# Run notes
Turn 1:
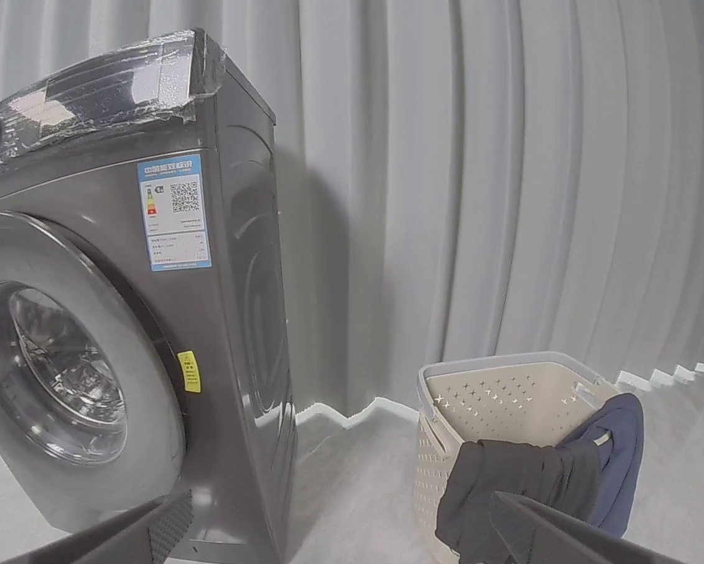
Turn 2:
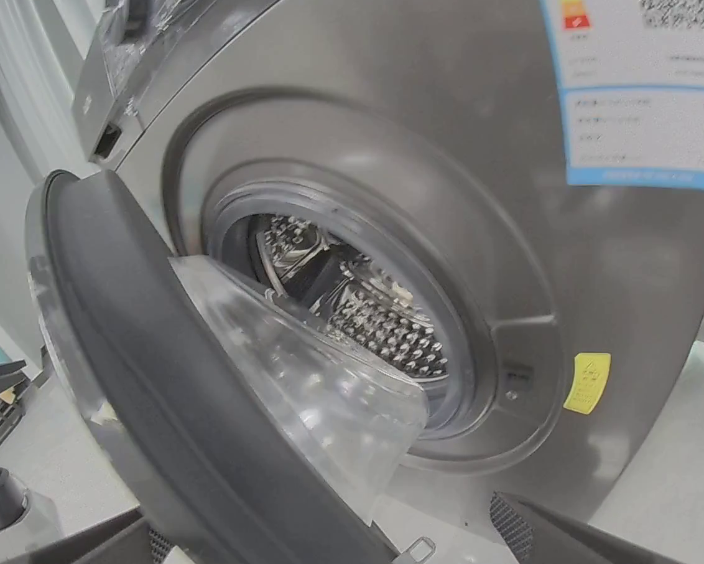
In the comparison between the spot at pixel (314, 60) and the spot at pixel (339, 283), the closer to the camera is the spot at pixel (314, 60).
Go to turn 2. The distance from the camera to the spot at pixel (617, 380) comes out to 6 in.
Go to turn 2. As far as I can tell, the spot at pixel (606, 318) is 6 in from the camera.
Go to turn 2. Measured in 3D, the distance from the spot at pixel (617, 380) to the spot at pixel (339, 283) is 21 in.
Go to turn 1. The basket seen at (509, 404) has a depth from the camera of 26 in.
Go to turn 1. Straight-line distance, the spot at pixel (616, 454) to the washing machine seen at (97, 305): 29 in.
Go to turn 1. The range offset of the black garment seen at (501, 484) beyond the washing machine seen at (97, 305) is 3 in.
